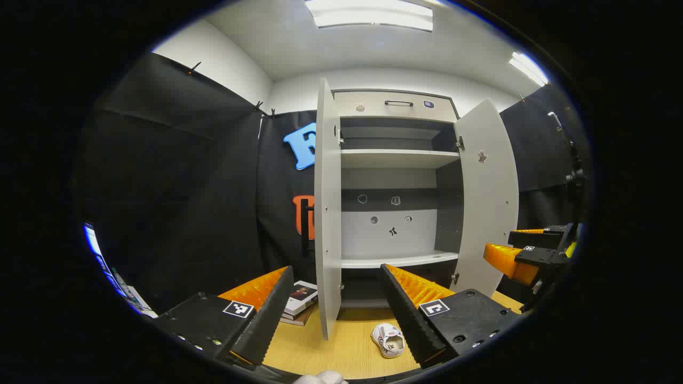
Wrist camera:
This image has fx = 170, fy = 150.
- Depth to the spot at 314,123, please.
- 0.951 m
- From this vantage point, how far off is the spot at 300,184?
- 0.915 m
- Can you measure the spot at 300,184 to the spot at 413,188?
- 0.585 m
